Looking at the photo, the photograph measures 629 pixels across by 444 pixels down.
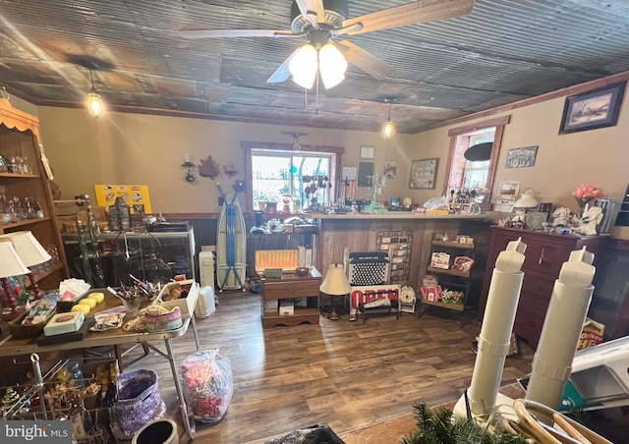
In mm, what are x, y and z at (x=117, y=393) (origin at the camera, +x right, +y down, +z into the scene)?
(-1205, 1049, 1550)

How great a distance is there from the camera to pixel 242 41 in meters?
1.82

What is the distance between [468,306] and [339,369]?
2.05 meters

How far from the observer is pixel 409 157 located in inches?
186

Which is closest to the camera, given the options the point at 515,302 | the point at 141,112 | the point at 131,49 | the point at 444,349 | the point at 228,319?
the point at 515,302

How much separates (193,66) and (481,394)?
283cm

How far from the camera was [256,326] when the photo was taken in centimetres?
274

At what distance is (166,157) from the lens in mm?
3717

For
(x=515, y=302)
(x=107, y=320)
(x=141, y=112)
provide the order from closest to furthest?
1. (x=515, y=302)
2. (x=107, y=320)
3. (x=141, y=112)

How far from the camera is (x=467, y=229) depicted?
3.28 m

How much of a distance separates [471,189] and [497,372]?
3.36 meters

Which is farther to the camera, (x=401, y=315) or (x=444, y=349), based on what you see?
(x=401, y=315)

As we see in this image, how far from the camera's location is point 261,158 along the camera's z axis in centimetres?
420

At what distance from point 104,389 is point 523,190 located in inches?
161

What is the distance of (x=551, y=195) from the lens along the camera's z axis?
2576 mm

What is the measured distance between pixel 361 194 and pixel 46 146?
4.60 meters

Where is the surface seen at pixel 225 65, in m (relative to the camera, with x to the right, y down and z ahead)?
(-0.77, -1.36, 2.21)

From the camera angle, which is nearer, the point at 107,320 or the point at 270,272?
the point at 107,320

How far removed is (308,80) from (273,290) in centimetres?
202

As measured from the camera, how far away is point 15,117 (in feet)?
6.44

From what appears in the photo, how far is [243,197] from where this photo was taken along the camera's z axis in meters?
4.11

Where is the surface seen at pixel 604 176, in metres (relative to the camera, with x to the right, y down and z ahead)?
(2.51, -0.40, 2.19)

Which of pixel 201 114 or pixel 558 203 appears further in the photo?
pixel 201 114
